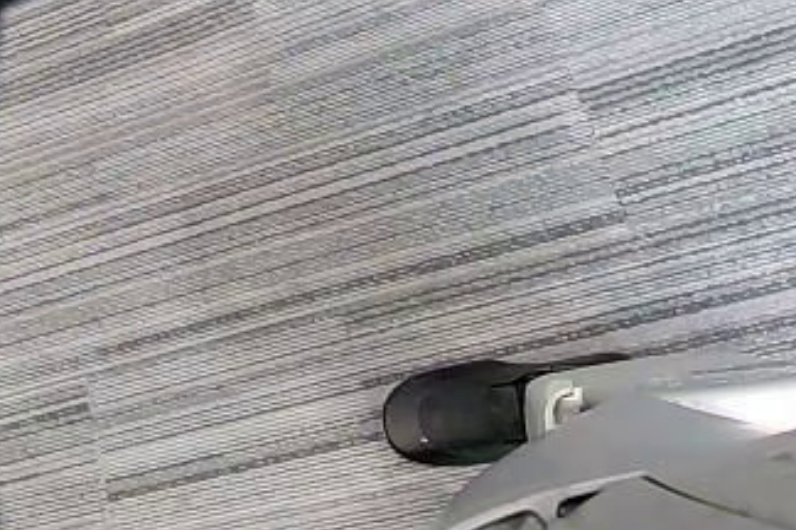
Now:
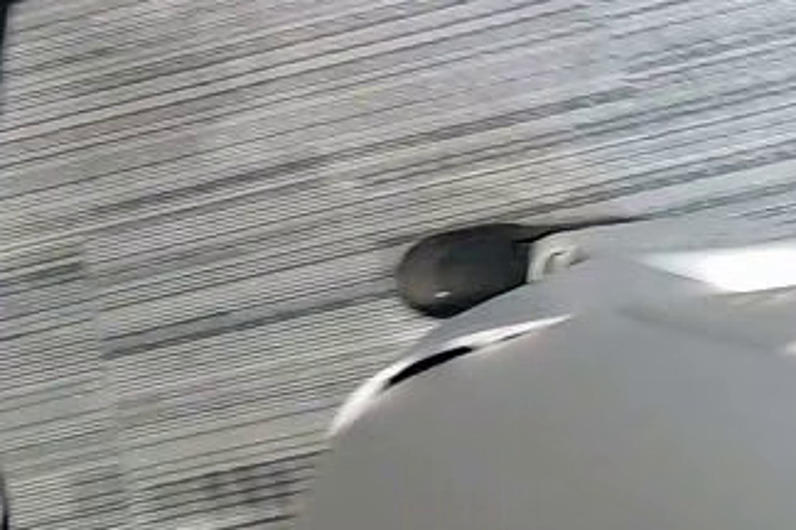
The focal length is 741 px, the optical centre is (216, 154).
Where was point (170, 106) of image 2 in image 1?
[165, 247]
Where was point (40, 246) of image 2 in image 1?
[48, 388]
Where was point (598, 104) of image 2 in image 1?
[588, 230]
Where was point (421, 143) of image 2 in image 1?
[405, 277]
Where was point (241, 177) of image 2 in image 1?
[232, 316]
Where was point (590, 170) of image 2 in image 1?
[583, 302]
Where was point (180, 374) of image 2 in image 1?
[178, 517]
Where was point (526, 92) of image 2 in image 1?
[513, 220]
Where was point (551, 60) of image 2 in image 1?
[537, 185]
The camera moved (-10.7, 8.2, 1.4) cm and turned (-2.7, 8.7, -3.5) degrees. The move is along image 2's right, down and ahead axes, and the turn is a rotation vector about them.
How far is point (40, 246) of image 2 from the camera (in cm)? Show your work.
Same point in image 1: (48, 388)
Lens distortion: small
Without the rotation = (48, 388) rotated by (2.7, -8.7, 3.5) degrees = (-86, 346)
Parallax in x = -86 − 40 = -126 px
Pixels from centre = -86 − 216 = -302 px
Depth = (focal length × move right − pixels from centre × move ahead) / parallax = (741 × (-10.7) − (-302) × 1.4) / (-126) = (-7928.7 − (-422.8)) / (-126) = -7505.9 / (-126) = 59.6 cm
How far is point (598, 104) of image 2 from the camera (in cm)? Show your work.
Same point in image 1: (588, 230)
Lens distortion: small
Without the rotation = (588, 230) rotated by (2.7, -8.7, 3.5) degrees = (451, 209)
Parallax in x = 451 − 598 = -147 px
Pixels from centre = 451 − 216 = 235 px
Depth = (focal length × move right − pixels from centre × move ahead) / parallax = (741 × (-10.7) − 235 × 1.4) / (-147) = (-7928.7 − 329) / (-147) = -8257.7 / (-147) = 56.2 cm
